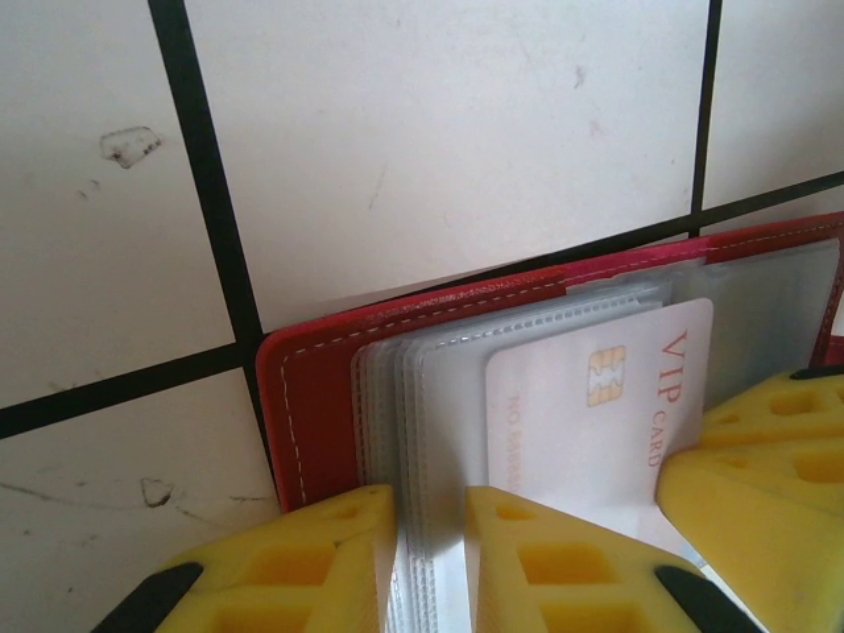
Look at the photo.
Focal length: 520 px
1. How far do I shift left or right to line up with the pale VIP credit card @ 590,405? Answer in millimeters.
right 32 mm
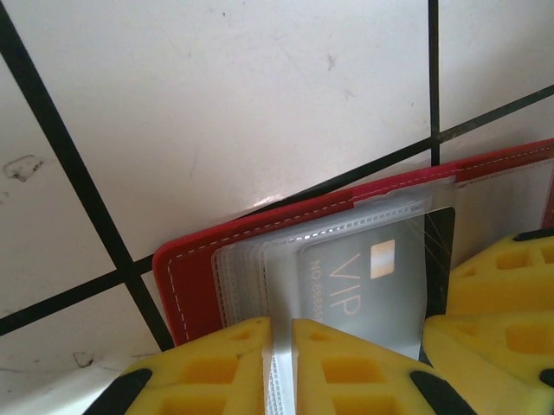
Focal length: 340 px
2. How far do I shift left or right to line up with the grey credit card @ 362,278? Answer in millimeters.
right 24 mm
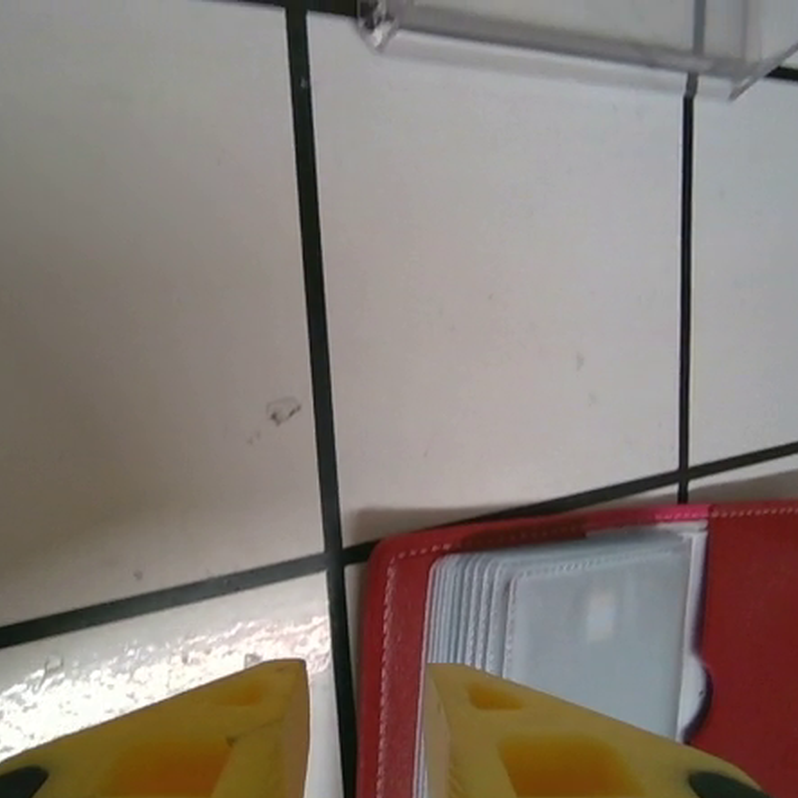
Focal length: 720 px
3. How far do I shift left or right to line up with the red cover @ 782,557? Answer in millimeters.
right 115 mm
